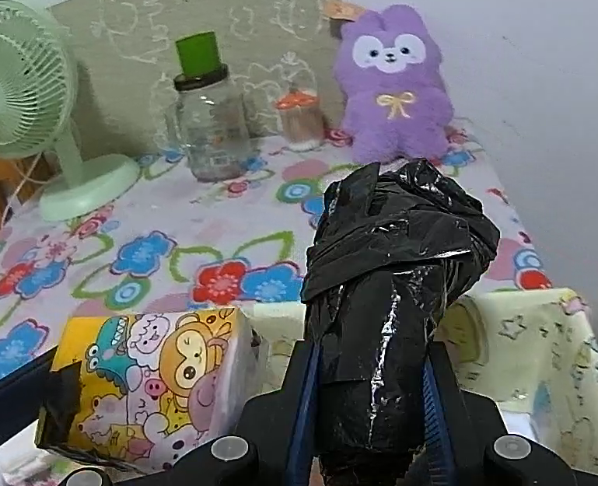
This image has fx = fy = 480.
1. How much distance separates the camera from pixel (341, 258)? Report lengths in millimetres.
The depth is 126mm.
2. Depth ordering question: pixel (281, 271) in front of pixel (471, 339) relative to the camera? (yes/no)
No.
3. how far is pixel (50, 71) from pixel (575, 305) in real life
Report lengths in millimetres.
~567mm
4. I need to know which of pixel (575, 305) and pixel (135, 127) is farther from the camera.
The more distant is pixel (135, 127).
